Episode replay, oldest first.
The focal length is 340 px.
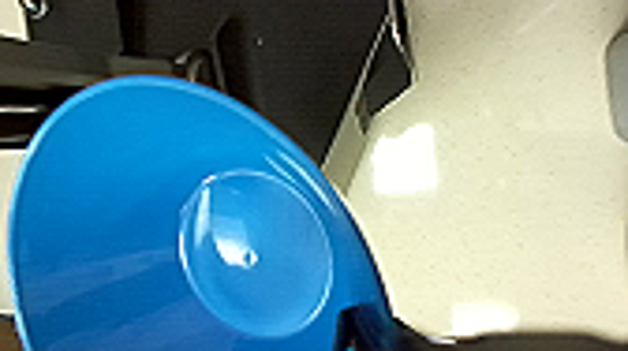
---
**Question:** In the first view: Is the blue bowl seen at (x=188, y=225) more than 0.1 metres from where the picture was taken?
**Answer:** Yes

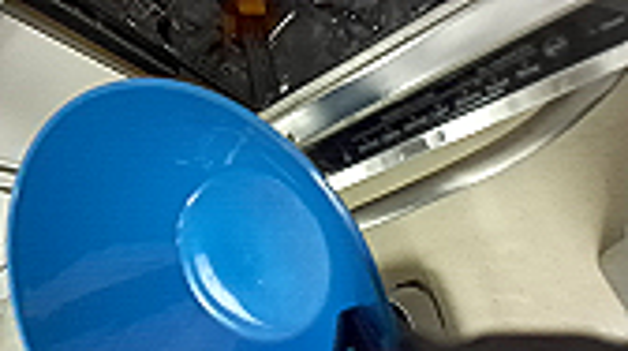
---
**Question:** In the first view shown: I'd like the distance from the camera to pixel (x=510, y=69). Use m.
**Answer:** 0.637 metres.

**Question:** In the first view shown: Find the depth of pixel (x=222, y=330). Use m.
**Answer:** Around 0.191 metres.

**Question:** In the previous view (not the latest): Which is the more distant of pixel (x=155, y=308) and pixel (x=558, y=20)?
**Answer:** Pixel (x=558, y=20) is further away.

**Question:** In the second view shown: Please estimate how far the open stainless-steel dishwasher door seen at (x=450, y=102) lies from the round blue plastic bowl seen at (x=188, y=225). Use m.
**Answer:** Just about 0.201 metres.

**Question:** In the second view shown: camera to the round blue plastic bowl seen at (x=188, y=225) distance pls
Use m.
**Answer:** Its depth is about 0.194 metres.

